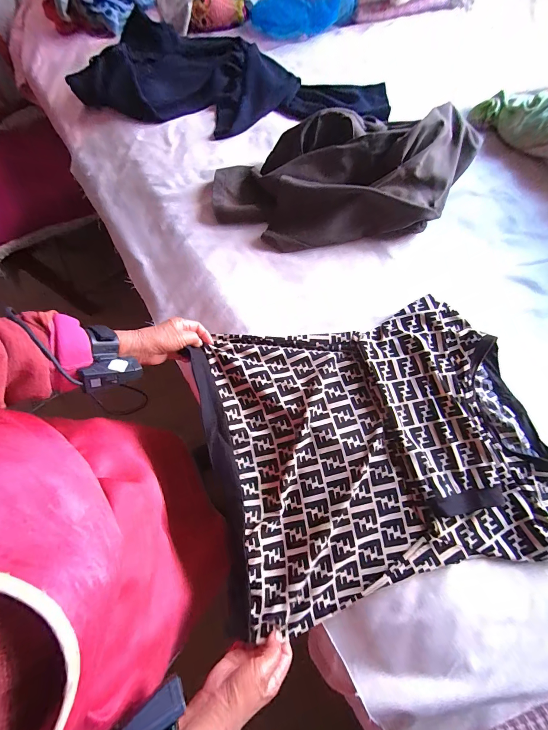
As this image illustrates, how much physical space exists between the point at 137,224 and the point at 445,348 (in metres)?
0.675

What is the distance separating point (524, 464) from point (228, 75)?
1.033 m

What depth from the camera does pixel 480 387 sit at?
506 millimetres

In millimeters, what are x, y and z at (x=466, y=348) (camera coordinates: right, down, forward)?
(330, -29, 510)

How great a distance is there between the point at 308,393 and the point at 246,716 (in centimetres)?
38.1

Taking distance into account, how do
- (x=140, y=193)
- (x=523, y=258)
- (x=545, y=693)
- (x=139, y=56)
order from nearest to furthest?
(x=545, y=693), (x=523, y=258), (x=140, y=193), (x=139, y=56)

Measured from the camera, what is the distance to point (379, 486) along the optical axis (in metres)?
0.440

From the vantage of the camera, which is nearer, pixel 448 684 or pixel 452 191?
pixel 448 684

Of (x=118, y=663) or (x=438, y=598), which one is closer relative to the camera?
(x=118, y=663)

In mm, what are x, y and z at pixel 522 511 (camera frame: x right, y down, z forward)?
(358, 211, 428)

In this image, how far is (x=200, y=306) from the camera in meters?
0.556

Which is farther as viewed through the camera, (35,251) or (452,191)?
(35,251)

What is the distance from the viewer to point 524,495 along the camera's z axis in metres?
0.438

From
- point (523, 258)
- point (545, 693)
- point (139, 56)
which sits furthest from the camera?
point (139, 56)

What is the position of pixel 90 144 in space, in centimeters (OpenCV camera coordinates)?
(-45.3, -54.5, 73.5)

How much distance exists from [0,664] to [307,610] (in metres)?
0.375

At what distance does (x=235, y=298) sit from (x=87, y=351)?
0.896ft

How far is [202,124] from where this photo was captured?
28.13 inches

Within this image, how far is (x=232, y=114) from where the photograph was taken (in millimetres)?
706

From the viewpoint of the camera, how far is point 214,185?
605 mm

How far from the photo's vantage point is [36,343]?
0.336 m

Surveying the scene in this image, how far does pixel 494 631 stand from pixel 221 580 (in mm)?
419

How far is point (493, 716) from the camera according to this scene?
36.2cm
